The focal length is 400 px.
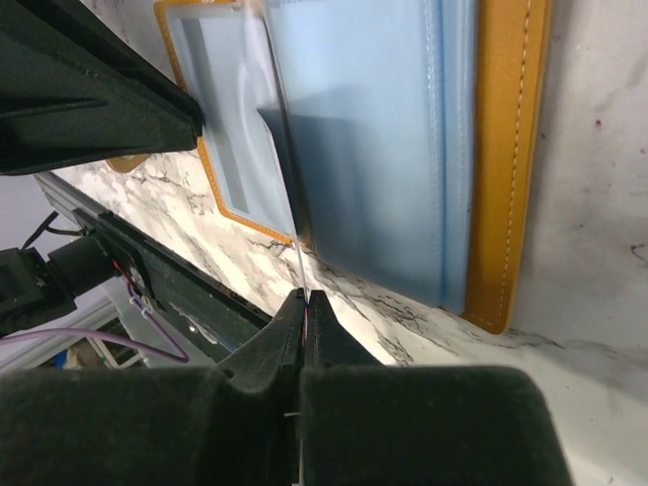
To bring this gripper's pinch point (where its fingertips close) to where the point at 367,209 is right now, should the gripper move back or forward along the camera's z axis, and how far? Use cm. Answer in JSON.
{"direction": "back", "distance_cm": 1.8}

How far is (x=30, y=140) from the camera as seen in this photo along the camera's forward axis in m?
0.16

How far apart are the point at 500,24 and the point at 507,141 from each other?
2.4cm

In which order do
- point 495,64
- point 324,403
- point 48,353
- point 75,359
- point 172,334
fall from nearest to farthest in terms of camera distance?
1. point 324,403
2. point 495,64
3. point 172,334
4. point 48,353
5. point 75,359

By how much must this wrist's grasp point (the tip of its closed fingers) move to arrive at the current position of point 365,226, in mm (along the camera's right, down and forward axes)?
(19, -26, -13)

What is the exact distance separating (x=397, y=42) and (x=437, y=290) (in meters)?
0.07

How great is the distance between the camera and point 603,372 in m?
0.11

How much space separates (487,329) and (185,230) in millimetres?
228

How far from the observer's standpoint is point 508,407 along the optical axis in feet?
0.10

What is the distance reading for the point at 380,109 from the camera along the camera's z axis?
107 mm

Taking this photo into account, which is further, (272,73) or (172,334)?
(172,334)

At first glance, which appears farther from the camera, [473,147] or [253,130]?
[253,130]

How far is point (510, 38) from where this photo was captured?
8.0 centimetres

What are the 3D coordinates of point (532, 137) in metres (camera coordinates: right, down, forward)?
(0.046, -0.024, 0.088)

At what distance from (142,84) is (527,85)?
0.14 metres

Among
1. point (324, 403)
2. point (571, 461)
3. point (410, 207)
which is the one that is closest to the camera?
point (324, 403)

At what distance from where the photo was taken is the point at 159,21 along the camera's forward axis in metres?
0.17

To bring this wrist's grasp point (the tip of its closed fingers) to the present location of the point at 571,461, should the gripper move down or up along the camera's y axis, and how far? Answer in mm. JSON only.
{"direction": "down", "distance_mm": 57}

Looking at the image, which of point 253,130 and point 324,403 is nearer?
point 324,403

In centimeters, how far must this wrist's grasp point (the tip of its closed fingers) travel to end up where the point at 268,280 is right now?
9.2

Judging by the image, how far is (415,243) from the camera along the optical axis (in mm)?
123

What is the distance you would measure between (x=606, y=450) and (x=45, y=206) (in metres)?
0.83

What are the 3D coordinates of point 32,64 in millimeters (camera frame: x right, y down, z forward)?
(-103, -64, 138)

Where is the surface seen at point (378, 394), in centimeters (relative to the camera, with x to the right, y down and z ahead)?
(0.4, 1.2, 3.2)

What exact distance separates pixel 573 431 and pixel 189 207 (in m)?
0.23

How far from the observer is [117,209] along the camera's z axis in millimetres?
398

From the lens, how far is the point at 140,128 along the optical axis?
161 millimetres
